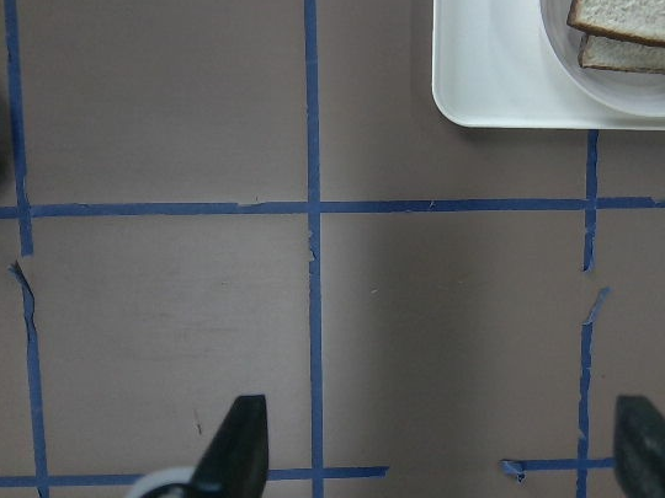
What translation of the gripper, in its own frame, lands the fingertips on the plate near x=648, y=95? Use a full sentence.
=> To touch the plate near x=648, y=95, the robot must shift its gripper 8.0 inches right, 4.5 inches up and 13.6 inches forward.
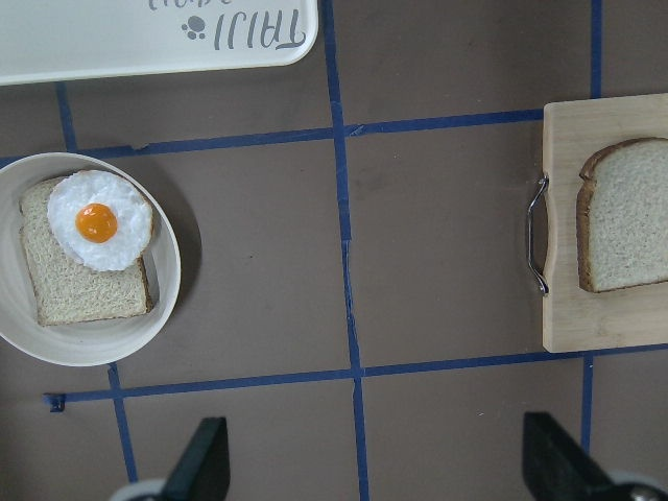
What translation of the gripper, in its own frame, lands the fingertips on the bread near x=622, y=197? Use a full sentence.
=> To touch the bread near x=622, y=197, the robot must shift its gripper 9.6 inches right, 2.9 inches up and 11.3 inches forward.
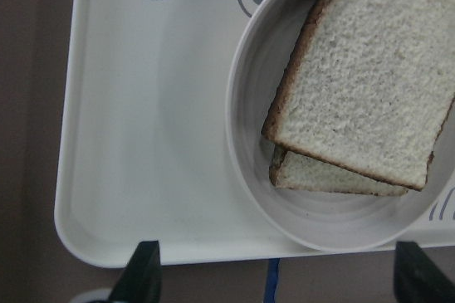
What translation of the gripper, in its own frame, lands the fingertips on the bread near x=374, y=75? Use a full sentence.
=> To touch the bread near x=374, y=75, the robot must shift its gripper 2.5 inches right, 2.8 inches up and 2.9 inches forward.
